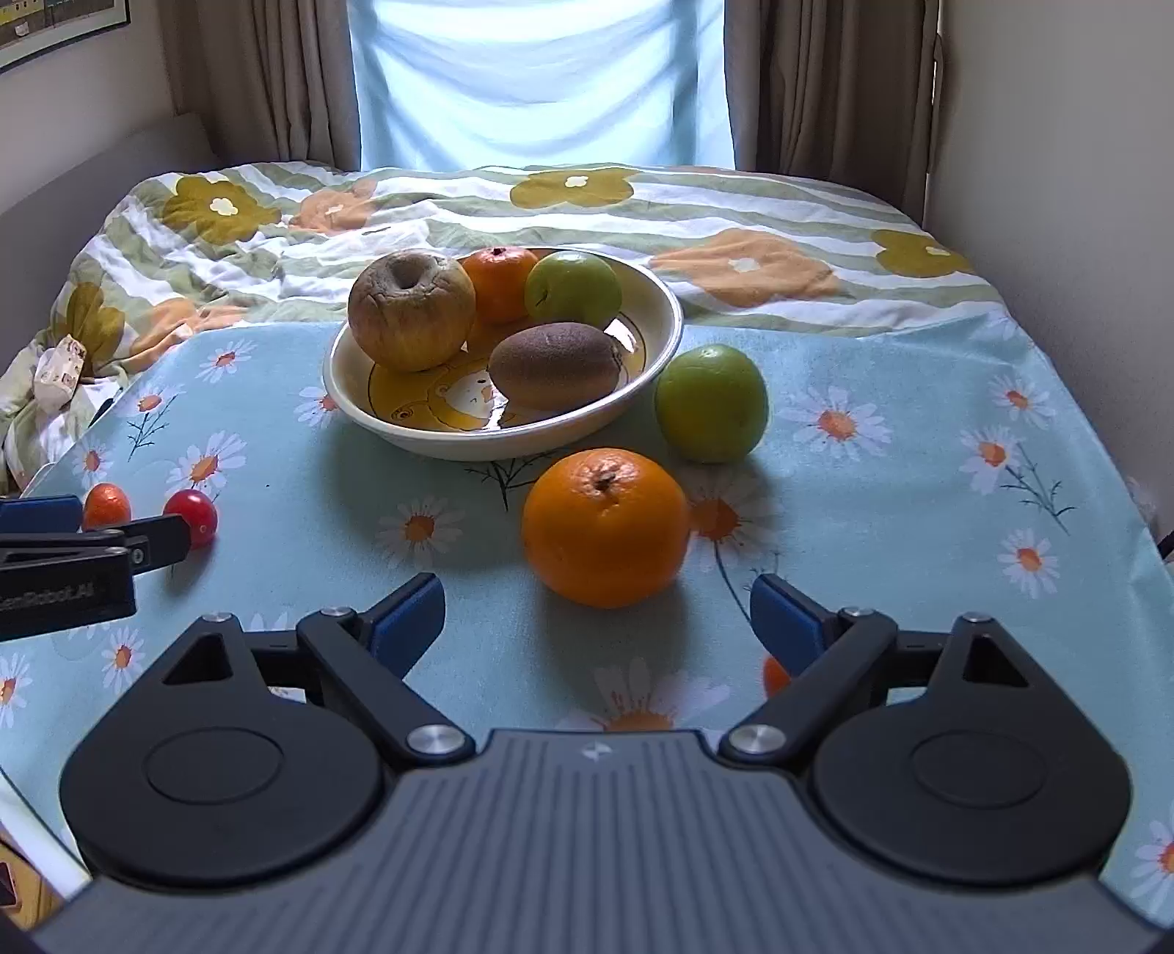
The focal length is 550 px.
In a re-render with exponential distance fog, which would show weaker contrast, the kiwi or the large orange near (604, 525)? The kiwi.
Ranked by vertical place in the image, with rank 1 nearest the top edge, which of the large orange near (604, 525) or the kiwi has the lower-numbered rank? The kiwi.
